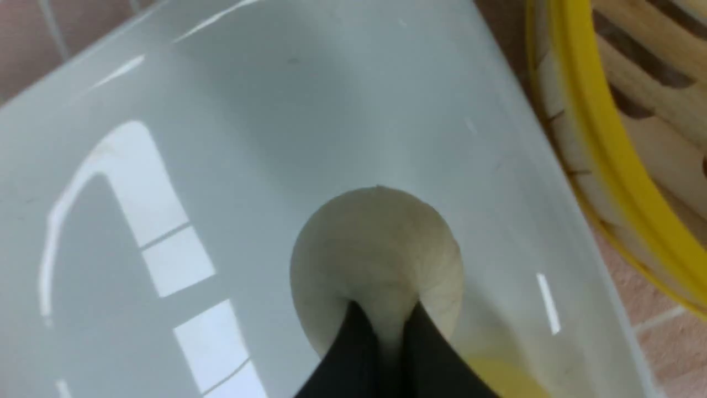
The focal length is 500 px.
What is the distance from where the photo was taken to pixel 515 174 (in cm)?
17.8

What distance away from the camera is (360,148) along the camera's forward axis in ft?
0.631

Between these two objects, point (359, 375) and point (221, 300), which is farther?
point (221, 300)

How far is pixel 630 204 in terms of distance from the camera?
0.427ft

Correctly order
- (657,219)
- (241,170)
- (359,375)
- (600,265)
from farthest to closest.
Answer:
1. (241,170)
2. (600,265)
3. (657,219)
4. (359,375)

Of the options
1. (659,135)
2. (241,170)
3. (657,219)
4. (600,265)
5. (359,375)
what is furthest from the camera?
(241,170)

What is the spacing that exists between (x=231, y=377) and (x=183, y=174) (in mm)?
86

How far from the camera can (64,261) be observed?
0.729ft

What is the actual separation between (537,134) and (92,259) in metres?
0.190

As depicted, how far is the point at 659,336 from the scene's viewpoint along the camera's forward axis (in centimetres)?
17.9

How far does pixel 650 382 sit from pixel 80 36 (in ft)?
0.892

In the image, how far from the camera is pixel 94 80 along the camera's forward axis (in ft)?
0.699

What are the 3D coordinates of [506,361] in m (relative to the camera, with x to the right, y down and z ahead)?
(0.051, 0.056, 0.182)

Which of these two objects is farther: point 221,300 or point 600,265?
point 221,300

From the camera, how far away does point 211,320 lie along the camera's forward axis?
0.208 m

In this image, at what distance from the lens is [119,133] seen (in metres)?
0.215

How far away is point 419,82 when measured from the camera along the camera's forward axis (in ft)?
0.605

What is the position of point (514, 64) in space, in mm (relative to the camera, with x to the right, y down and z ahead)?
(55, -53, 185)

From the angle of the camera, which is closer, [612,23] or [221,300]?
[612,23]

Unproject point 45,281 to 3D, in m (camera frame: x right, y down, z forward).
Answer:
(-0.142, 0.033, 0.224)

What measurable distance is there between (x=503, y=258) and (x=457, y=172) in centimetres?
3.5

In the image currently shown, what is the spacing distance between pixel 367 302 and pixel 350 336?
13 millimetres

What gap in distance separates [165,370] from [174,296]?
32 millimetres
